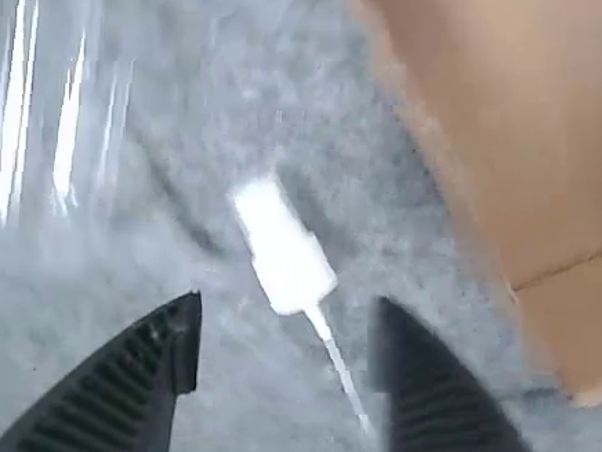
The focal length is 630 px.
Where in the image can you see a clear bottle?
[43, 93]

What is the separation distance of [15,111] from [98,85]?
27 millimetres

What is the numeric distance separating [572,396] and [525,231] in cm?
5.9

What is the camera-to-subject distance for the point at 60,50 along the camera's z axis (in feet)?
0.600

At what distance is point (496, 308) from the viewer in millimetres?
232

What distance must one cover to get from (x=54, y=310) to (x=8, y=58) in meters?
0.087

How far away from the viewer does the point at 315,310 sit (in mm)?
226

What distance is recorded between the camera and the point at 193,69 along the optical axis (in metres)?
0.189

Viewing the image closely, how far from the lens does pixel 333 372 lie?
0.236 meters

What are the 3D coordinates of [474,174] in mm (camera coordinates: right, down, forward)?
(56, -17, 210)

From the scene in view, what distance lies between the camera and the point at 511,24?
0.191m

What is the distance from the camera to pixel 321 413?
0.798 feet

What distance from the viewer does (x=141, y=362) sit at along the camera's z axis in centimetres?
10.9

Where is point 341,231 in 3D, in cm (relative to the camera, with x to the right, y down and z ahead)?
(1.4, 0.2, 21.5)

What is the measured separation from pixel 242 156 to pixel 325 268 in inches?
1.95
